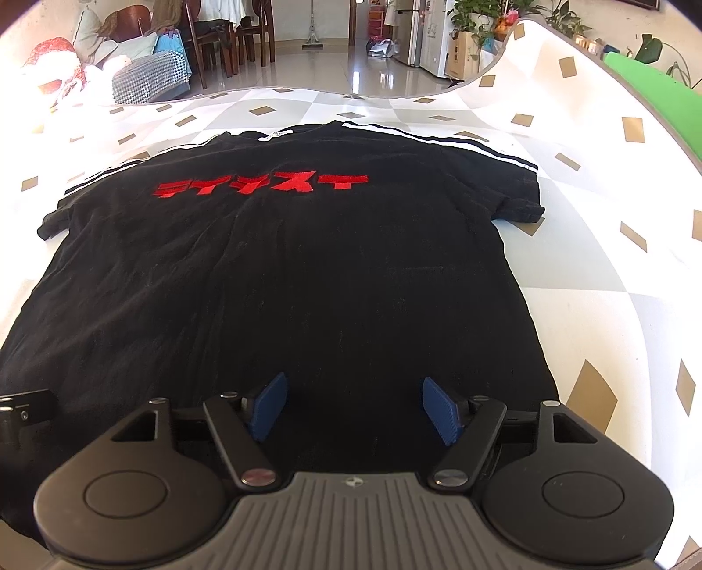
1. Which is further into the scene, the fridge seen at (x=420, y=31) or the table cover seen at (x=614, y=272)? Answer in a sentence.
Between the fridge seen at (x=420, y=31) and the table cover seen at (x=614, y=272), the more distant from the lens is the fridge.
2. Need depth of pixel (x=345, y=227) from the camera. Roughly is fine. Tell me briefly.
Pixel (x=345, y=227) has a depth from the camera of 23 cm.
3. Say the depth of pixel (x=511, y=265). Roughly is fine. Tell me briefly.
The camera is separated from pixel (x=511, y=265) by 23 cm.
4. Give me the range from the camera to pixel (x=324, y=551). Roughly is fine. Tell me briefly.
Looking through the camera, pixel (x=324, y=551) is about 4 cm away.
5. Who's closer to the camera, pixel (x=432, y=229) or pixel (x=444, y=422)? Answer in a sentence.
Between pixel (x=432, y=229) and pixel (x=444, y=422), the one that comes first in depth is pixel (x=444, y=422).
